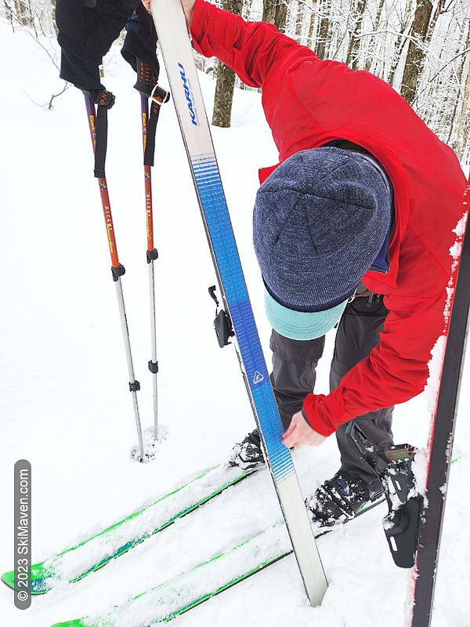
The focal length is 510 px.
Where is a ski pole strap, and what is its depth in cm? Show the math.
Position in the image: (101, 128)
Opposite edges: (99, 178), (103, 89)
Span in pixels = √((103 - 99)² + (178 - 89)²) = 89 px
Physical span ≈ 21.1 cm
Depth = focal length · physical span / span in pixels = 510 · 21.1 / 89 = 120.9 cm
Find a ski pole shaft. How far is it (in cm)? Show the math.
Position in the image: (116, 272)
Opposite edges: (88, 96), (141, 460)
Span in pixels = √((141 - 88)² + (460 - 96)²) = 368 px
Physical span ≈ 98.5 cm
Depth = focal length · physical span / span in pixels = 510 · 98.5 / 368 = 136.5 cm
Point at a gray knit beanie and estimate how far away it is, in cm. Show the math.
Position in the image: (320, 226)
Opposite edges: (289, 308), (347, 150)
Span in pixels = √((347 - 289)² + (308 - 150)²) = 168 px
Physical span ≈ 26.4 cm
Depth = focal length · physical span / span in pixels = 510 · 26.4 / 168 = 80.1 cm
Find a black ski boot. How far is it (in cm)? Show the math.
Position in the image: (339, 499)
Opposite edges: (309, 514), (381, 487)
Span in pixels = √((381 - 309)² + (514 - 487)²) = 77 px
Physical span ≈ 21.8 cm
Depth = focal length · physical span / span in pixels = 510 · 21.8 / 77 = 144.4 cm
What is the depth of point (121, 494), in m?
1.56
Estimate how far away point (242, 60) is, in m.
1.22
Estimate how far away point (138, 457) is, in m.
1.66
